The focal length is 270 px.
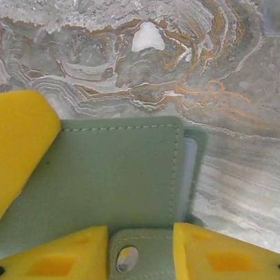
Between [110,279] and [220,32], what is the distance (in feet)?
0.42

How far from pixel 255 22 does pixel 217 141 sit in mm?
63

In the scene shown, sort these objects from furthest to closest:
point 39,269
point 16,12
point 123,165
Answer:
point 16,12
point 123,165
point 39,269

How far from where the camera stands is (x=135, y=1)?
0.532 feet

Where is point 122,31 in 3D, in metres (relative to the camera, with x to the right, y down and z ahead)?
(-0.011, -0.068, 0.167)

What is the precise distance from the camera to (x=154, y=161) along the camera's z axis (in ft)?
0.30

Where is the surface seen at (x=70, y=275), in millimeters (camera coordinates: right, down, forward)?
(-16, 31, 62)

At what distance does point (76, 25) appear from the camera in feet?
0.60

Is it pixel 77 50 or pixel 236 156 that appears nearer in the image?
pixel 236 156

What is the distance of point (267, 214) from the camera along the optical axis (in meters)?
0.14

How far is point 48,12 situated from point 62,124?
145 millimetres

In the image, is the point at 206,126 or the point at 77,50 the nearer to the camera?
the point at 206,126

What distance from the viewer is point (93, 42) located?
0.18 m

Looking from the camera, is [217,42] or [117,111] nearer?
[217,42]

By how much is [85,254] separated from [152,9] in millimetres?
140

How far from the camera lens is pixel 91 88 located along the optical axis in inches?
7.05

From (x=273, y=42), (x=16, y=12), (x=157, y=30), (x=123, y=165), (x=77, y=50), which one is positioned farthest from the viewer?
(x=16, y=12)

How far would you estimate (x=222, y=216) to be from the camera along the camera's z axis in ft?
0.47

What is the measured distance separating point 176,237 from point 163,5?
0.421 feet

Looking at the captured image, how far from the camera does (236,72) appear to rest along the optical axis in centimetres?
13.8

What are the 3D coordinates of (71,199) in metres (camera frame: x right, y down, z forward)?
(-0.023, 0.020, 0.091)

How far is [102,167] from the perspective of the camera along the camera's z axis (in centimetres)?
9.1
